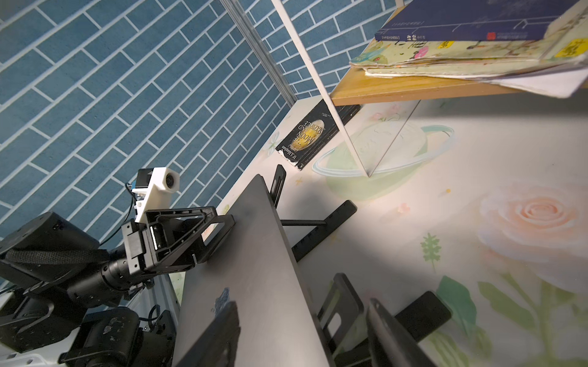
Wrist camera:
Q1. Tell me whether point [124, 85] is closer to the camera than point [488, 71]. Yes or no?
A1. No.

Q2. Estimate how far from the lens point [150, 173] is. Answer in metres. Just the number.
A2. 0.253

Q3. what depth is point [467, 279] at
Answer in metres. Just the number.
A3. 0.229

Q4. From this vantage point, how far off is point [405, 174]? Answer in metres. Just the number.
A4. 0.352

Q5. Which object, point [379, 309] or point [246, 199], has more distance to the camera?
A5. point [246, 199]

